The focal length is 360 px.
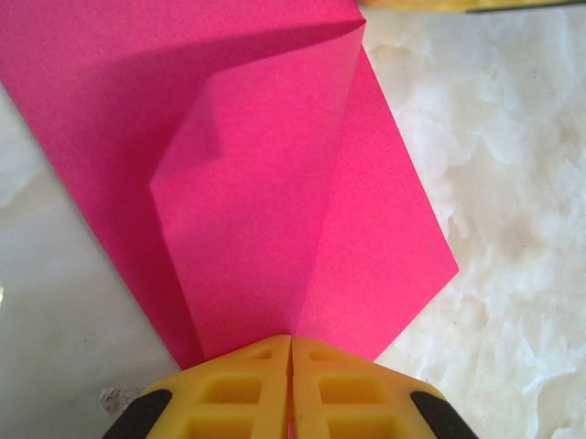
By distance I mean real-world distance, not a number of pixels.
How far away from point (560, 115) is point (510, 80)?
43 mm

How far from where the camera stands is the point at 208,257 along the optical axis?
85 millimetres

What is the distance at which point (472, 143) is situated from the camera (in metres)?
0.138

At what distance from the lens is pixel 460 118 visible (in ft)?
0.443

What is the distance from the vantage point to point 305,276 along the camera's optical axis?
97 millimetres

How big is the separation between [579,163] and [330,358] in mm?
182

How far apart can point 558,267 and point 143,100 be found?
188 millimetres

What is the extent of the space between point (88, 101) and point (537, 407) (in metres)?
0.200

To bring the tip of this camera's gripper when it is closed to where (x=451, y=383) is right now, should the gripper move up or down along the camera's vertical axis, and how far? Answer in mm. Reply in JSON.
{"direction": "down", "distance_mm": 23}

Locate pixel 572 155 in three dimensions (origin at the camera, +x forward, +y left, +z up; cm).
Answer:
(17.7, -14.2, 3.4)

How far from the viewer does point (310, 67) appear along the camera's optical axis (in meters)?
0.101

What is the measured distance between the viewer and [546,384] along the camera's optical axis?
0.158 meters

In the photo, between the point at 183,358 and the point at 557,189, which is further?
the point at 557,189

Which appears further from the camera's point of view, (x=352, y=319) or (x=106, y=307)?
(x=352, y=319)

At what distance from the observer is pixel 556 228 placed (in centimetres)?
16.7

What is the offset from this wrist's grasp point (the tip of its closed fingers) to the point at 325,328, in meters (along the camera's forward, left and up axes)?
(0.007, -0.010, 0.005)

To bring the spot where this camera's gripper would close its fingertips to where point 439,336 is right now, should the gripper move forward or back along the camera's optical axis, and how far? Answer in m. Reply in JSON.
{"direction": "forward", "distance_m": 0.032}

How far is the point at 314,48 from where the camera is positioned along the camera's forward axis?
10.2 cm

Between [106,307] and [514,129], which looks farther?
[514,129]

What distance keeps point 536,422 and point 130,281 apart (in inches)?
6.92

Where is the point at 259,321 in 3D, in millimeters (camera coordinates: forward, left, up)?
(91, 7, -25)

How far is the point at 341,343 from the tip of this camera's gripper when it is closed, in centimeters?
1.8

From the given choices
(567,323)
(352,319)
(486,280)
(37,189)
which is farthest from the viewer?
(567,323)

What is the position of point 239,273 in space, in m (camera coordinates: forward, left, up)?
(0.088, 0.012, -0.012)

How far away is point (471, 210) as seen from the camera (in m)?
0.136

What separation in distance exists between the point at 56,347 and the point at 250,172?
5.6 centimetres

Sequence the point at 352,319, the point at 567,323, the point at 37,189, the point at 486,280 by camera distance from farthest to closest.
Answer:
the point at 567,323 > the point at 486,280 > the point at 352,319 > the point at 37,189
